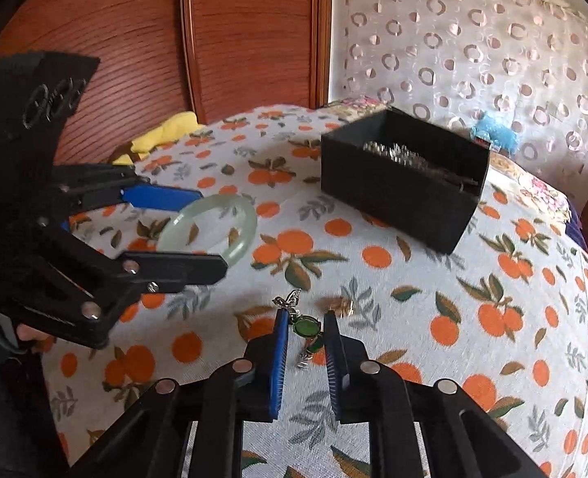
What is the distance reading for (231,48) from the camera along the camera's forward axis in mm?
748

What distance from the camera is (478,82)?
3.910ft

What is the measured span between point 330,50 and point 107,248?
237.5cm

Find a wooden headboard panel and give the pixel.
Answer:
(246, 41)

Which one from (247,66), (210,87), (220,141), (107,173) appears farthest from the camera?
(247,66)

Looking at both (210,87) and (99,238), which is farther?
(210,87)

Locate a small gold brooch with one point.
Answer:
(340, 306)

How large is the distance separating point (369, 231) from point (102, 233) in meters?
0.262

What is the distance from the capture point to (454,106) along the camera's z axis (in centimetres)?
144.2

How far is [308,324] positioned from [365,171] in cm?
11.8

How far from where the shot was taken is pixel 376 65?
1650mm

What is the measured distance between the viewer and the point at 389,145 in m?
0.266

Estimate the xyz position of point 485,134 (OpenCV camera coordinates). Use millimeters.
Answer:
(1357, -787, 1320)

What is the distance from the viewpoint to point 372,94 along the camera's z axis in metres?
1.849

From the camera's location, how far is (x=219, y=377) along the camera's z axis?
6.8 cm

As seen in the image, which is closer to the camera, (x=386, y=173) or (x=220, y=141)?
(x=386, y=173)

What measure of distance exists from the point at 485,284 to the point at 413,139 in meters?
0.174

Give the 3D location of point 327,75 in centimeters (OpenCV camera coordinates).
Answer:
(28.6, -149.6, 194.4)

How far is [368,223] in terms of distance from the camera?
0.197 m
